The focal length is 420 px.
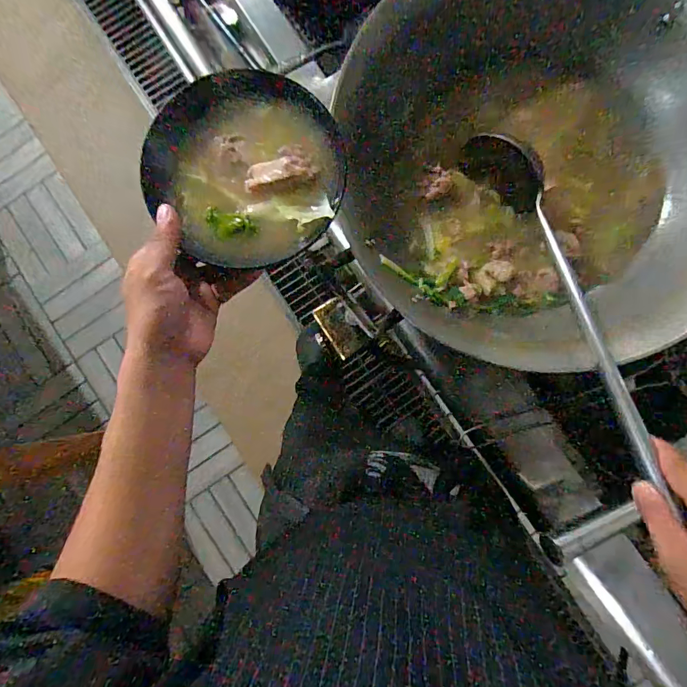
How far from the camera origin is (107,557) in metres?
0.298

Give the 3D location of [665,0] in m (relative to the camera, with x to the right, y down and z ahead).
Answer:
(0.369, -0.392, 0.484)

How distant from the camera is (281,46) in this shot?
64.9cm

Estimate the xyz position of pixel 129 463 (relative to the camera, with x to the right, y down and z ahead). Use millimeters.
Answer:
(-163, 91, 322)

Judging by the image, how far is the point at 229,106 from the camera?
37.0 centimetres

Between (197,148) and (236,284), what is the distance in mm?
122

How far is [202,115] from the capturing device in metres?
0.366

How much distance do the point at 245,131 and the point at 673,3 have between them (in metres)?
0.513

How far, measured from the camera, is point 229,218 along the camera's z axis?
0.370 meters

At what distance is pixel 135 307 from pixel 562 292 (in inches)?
16.63

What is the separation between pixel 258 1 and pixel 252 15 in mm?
24

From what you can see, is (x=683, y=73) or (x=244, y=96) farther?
(x=683, y=73)

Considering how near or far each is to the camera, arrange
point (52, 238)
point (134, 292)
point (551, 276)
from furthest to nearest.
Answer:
point (52, 238)
point (551, 276)
point (134, 292)

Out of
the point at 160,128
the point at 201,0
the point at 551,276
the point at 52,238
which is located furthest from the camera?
the point at 201,0

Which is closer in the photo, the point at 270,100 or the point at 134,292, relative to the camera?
the point at 134,292

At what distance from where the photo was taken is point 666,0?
0.483 metres

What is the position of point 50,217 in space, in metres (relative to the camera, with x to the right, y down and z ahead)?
(-0.373, -0.161, 0.540)

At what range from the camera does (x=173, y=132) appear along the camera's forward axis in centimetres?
36.4

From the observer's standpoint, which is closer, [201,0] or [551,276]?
[551,276]

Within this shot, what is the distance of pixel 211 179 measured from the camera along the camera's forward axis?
374 mm

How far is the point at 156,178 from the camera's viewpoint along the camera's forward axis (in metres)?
0.363

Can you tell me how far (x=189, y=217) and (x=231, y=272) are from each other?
6.1cm

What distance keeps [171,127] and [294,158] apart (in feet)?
0.368
